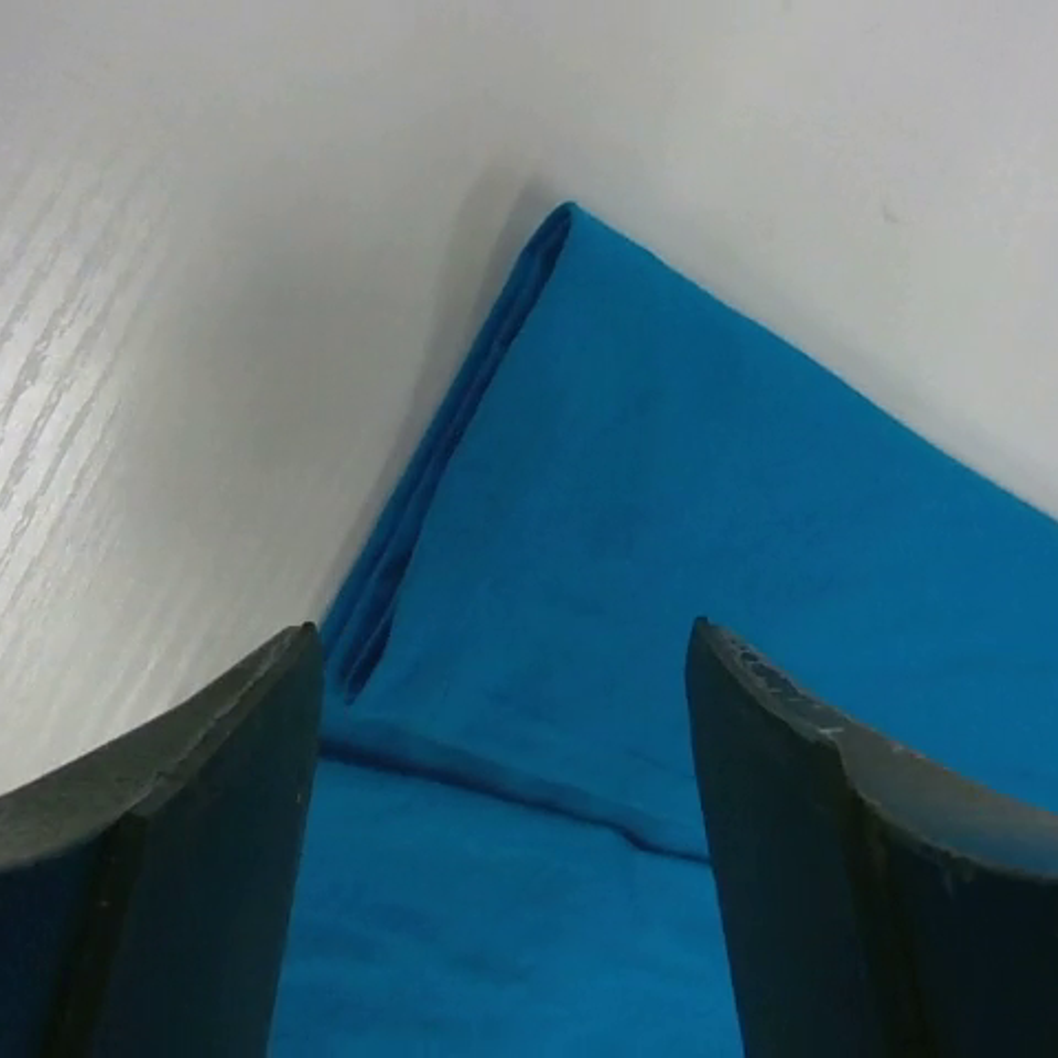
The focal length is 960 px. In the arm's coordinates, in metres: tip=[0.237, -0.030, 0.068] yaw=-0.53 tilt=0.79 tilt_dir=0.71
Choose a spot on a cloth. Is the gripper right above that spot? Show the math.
Cloth: at (662, 479)
Where the gripper would land: (422, 581)
Gap right in the picture ~ 0.056 m
Gap up in the picture ~ 0.020 m
Picture right, in the arm's axes = (cos(yaw), sin(yaw)) = (cos(-0.53), sin(-0.53)) = (0.863, -0.506)
Picture up, in the arm's axes = (-sin(yaw), cos(yaw)) = (0.506, 0.863)
Move = gap right * picture right + gap up * picture up = 0.056 * (0.863, -0.506) + 0.020 * (0.506, 0.863) = (0.058, -0.011) m
New position = tip + move = (0.237, -0.030) + (0.058, -0.011) = (0.295, -0.041) m
Length of the move = sqrt(0.058**2 + (-0.011)**2) = 0.059 m
Lined up (within 0.02 m)? 0.059 >= 0.02, so no
